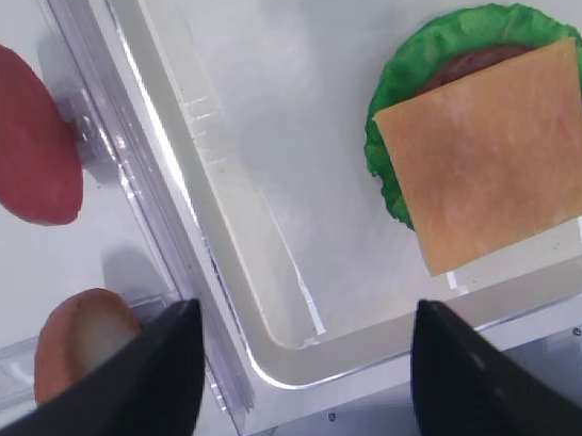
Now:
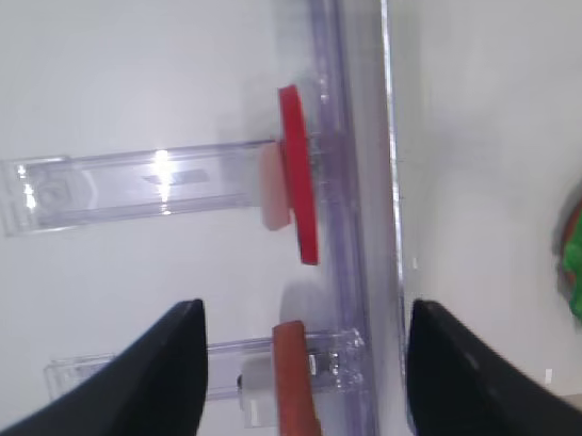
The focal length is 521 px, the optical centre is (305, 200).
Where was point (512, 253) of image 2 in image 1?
[327, 170]
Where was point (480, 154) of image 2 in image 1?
[259, 73]
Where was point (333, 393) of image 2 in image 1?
hidden
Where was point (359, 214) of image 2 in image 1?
[152, 165]
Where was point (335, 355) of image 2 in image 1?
hidden
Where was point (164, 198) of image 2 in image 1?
out of view
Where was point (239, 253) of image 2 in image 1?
[41, 232]
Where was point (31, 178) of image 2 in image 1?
out of view
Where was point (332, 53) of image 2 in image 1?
[64, 1]
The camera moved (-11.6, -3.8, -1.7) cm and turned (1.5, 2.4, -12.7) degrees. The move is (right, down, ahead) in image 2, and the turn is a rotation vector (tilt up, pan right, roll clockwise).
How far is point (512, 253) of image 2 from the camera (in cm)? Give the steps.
Same point in image 1: (327, 170)
Lens distortion: small
Corrected for the turn = (327, 170) rotated by (-1.5, -2.4, 12.7) degrees = (310, 187)
Disparity in x = 310 - 512 = -202 px
Pixels from centre = 310 - 305 = 5 px
Depth = (focal length * move right - pixels from centre * move ahead) / disparity = (521 * (-11.6) - 5 * (-1.7)) / (-202) = (-6043.6 - (-8.5)) / (-202) = -6035.1 / (-202) = 29.9 cm
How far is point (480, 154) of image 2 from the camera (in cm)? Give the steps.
Same point in image 1: (259, 73)
Lens distortion: small
Corrected for the turn = (259, 73) rotated by (-1.5, -2.4, 12.7) degrees = (265, 77)
Disparity in x = 265 - 480 = -215 px
Pixels from centre = 265 - 305 = -40 px
Depth = (focal length * move right - pixels from centre * move ahead) / disparity = (521 * (-11.6) - (-40) * (-1.7)) / (-215) = (-6043.6 - 68) / (-215) = -6111.6 / (-215) = 28.4 cm
